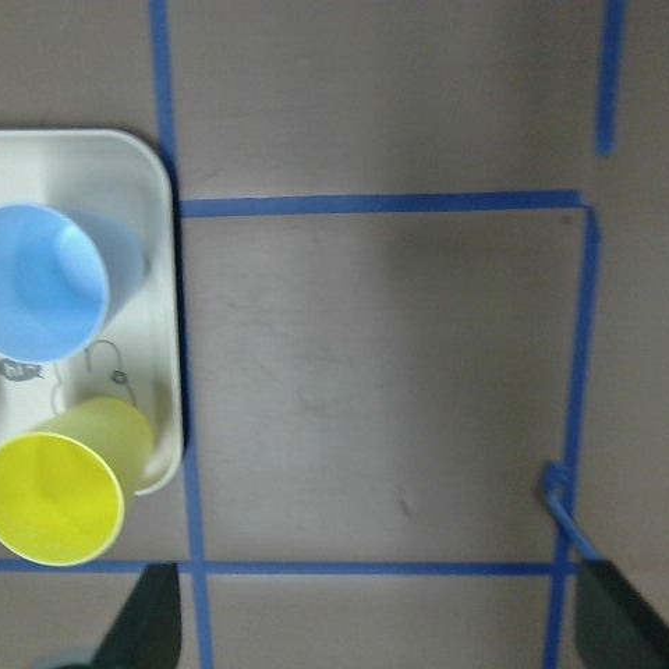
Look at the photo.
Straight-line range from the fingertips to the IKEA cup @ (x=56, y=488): 0.282 m.
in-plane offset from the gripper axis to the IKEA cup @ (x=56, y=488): Left by 0.174 m, then down by 0.055 m.
